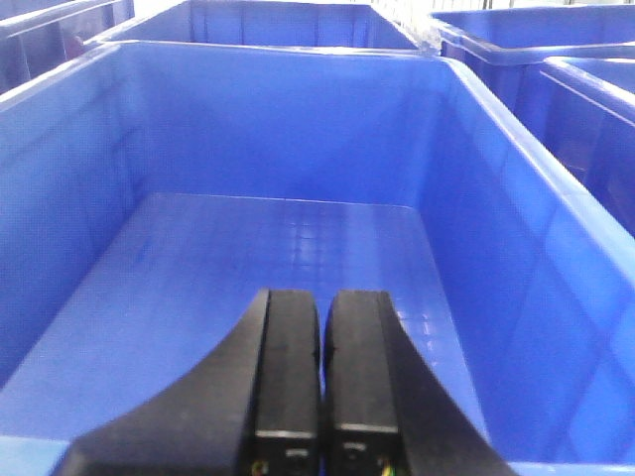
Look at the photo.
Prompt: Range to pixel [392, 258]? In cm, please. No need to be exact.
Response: 44 cm

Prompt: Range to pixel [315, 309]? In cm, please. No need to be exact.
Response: 11 cm

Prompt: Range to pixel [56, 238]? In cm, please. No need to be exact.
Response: 36 cm

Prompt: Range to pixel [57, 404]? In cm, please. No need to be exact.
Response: 30 cm

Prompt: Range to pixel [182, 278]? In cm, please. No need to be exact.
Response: 41 cm

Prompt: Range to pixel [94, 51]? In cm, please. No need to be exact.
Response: 43 cm

